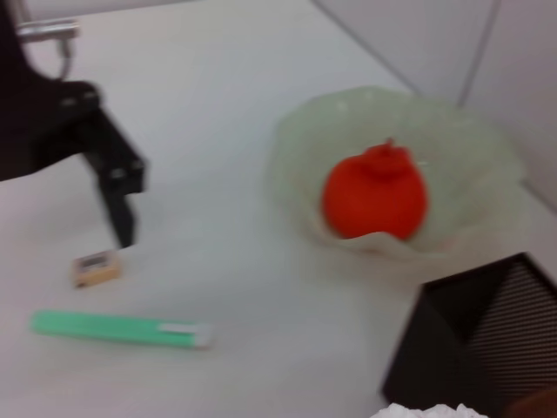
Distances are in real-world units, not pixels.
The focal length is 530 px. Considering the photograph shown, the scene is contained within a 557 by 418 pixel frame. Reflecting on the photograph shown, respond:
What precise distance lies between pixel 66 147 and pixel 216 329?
16.2 centimetres

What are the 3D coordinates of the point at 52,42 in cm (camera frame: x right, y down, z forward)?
(-29.1, -21.1, 66.8)

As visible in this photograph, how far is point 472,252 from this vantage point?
1.460 feet

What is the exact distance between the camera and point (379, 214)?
413 mm

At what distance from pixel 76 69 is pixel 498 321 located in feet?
1.75

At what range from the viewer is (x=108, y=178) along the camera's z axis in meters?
0.29

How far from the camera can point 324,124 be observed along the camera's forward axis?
49.7 cm

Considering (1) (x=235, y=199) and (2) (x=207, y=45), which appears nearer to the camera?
(1) (x=235, y=199)

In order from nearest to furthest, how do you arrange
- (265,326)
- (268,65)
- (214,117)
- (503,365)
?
(503,365), (265,326), (214,117), (268,65)

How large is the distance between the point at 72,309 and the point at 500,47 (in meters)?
0.43

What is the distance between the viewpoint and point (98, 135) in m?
0.30

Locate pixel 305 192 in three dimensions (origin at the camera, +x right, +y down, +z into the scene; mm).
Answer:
(18, -15, 447)

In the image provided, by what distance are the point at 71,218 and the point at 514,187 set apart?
0.37 m

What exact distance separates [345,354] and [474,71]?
0.33m

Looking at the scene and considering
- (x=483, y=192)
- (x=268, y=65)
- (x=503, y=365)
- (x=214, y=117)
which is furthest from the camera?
(x=268, y=65)

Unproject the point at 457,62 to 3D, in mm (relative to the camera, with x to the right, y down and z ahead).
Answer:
(179, -154, 553)

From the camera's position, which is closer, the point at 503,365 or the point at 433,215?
the point at 503,365

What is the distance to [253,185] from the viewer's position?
0.49 metres

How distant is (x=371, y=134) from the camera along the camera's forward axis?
1.701 ft

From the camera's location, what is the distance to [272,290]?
0.41 meters

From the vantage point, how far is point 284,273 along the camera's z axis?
1.374ft

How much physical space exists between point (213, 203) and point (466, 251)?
8.75 inches

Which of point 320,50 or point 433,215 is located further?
point 320,50
